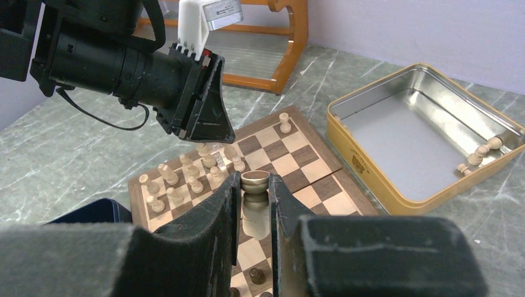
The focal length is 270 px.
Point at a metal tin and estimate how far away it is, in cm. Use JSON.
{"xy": [409, 125], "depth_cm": 41.4}
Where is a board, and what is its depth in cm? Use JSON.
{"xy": [292, 154], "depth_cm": 38.9}
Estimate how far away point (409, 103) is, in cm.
44.1
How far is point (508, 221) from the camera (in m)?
0.315
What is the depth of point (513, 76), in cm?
41.4
